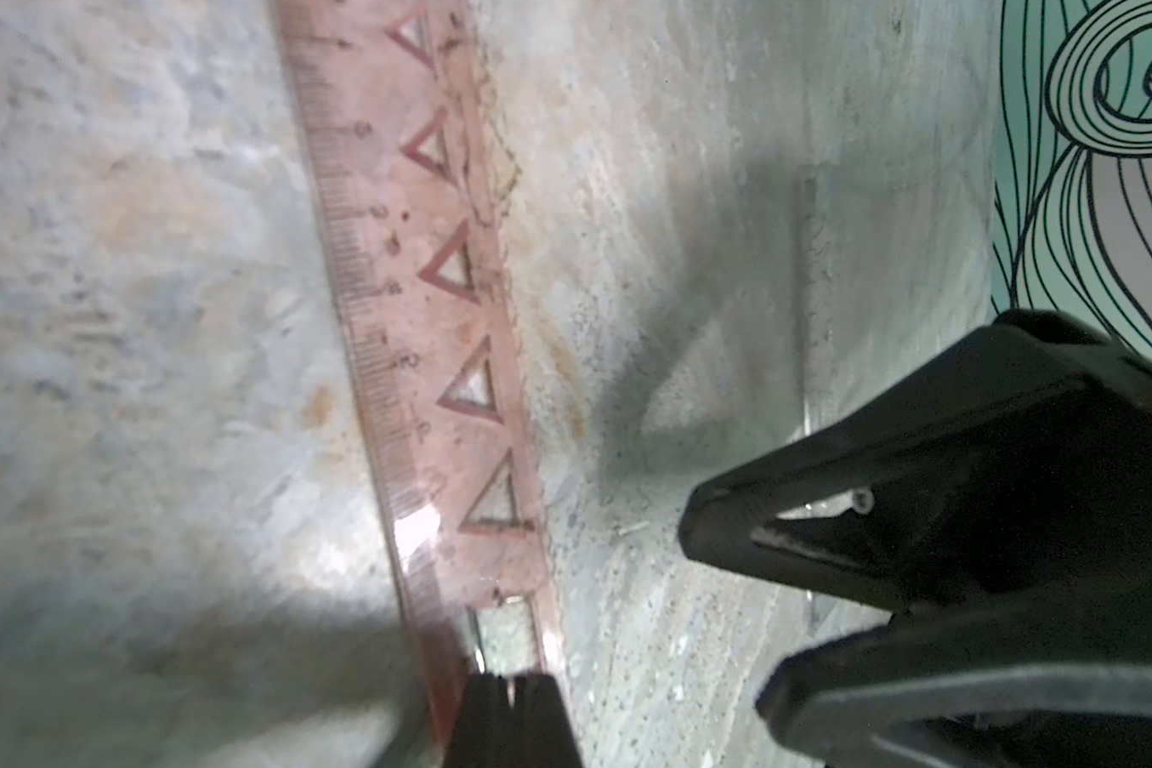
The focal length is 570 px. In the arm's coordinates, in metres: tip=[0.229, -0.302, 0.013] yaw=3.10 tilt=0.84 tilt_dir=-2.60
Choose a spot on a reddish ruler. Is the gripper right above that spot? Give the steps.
Reddish ruler: pixel (400, 230)
Going straight down, the gripper lands at: (475, 680)
Offset right in the image ≈ -0.016 m
Offset up in the image ≈ 0.071 m
Image right, in the arm's axes = (cos(yaw), sin(yaw)) = (cos(3.10), sin(3.10)) = (-0.999, 0.042)
Image up, in the arm's axes = (-sin(yaw), cos(yaw)) = (-0.042, -0.999)
Move = offset right · image right + offset up · image up = -0.016 · (-0.999, 0.042) + 0.071 · (-0.042, -0.999) = (0.013, -0.072) m
New position = tip + move = (0.229, -0.302) + (0.013, -0.072) = (0.242, -0.374) m
Distance to move = √(0.013² + (-0.072)²) = 0.073 m
Lined up (within 0.02 m)? 0.073 ≥ 0.02, so no
